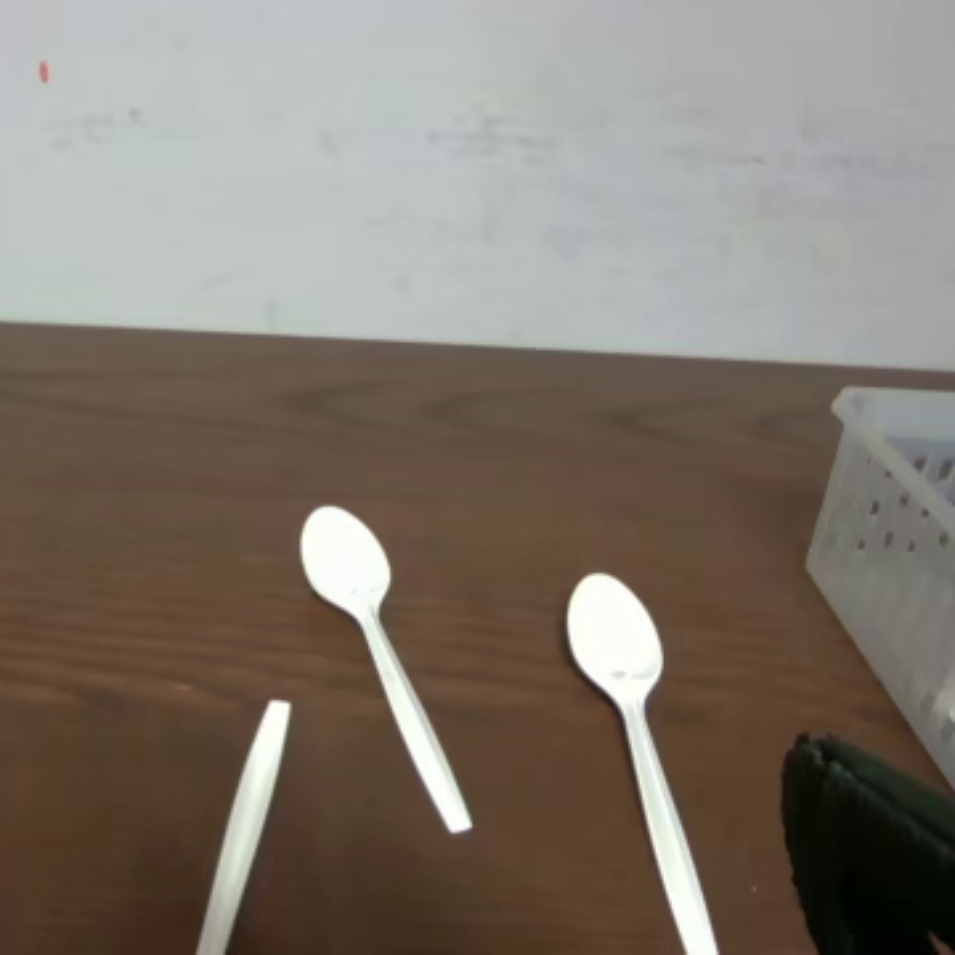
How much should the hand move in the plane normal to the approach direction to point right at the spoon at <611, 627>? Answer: Right 3.9 inches; down 5.5 inches.
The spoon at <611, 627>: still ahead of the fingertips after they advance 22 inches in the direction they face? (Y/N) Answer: N.
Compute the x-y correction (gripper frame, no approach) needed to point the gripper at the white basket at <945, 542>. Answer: Right 7.9 inches; down 3.1 inches.
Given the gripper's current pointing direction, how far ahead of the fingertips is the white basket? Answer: 7.4 inches.
